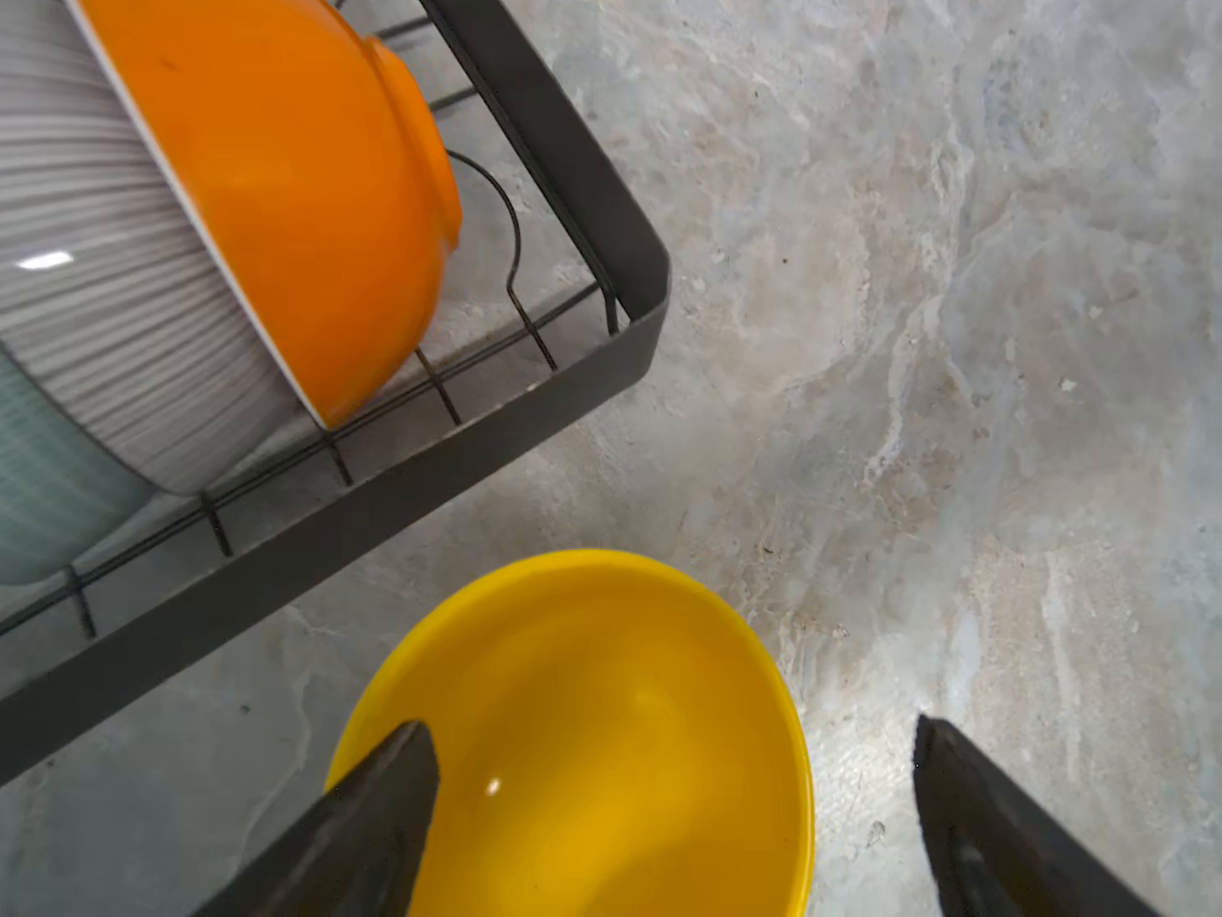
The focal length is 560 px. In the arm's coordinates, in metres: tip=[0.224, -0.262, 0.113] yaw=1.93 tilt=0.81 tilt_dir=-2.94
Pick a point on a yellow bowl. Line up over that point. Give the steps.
Yellow bowl: at (598, 695)
Spot straight below the gripper: (638, 693)
Error right in the image ≈ -0.012 m
Error up in the image ≈ 0.000 m
Image right, in the arm's axes = (cos(yaw), sin(yaw)) = (cos(1.93), sin(1.93)) = (-0.352, 0.936)
Image up, in the arm's axes = (-sin(yaw), cos(yaw)) = (-0.936, -0.352)
Move = error right * image right + error up * image up = -0.012 * (-0.352, 0.936) + 0.000 * (-0.936, -0.352) = (0.004, -0.011) m
New position = tip + move = (0.224, -0.262) + (0.004, -0.011) = (0.228, -0.273) m
Distance to move = sqrt(0.004^2 + (-0.011)^2) = 0.012 m
Lined up to begin with (within 0.02 m)? 0.012 < 0.02, so yes
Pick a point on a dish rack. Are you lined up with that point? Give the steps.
Dish rack: at (106, 677)
Spot straight below the gripper: (638, 693)
Error right in the image ≈ -0.119 m
Error up in the image ≈ 0.008 m
Image right, in the arm's axes = (cos(yaw), sin(yaw)) = (cos(1.93), sin(1.93)) = (-0.352, 0.936)
Image up, in the arm's axes = (-sin(yaw), cos(yaw)) = (-0.936, -0.352)
Move = error right * image right + error up * image up = -0.119 * (-0.352, 0.936) + 0.008 * (-0.936, -0.352) = (0.034, -0.114) m
New position = tip + move = (0.224, -0.262) + (0.034, -0.114) = (0.258, -0.376) m
Distance to move = sqrt(0.034^2 + (-0.114)^2) = 0.119 m
Lined up (within 0.02 m)? 0.119 >= 0.02, so no
